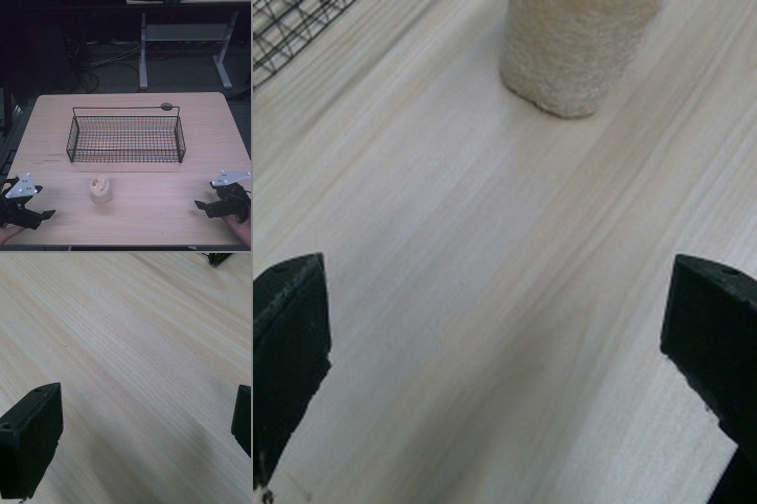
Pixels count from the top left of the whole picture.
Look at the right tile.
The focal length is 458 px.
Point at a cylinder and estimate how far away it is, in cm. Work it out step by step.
Location: (573, 51)
Opposite edges: (501, 59), (632, 59)
Size in the image = 632 - 501 = 131 px
Real size ≈ 5.5 cm
Depth = focal length × real size / size in the image = 458 × 5.5 / 131 = 19.2 cm
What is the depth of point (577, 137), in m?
0.205
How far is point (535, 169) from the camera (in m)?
0.202
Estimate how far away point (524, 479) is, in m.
0.162
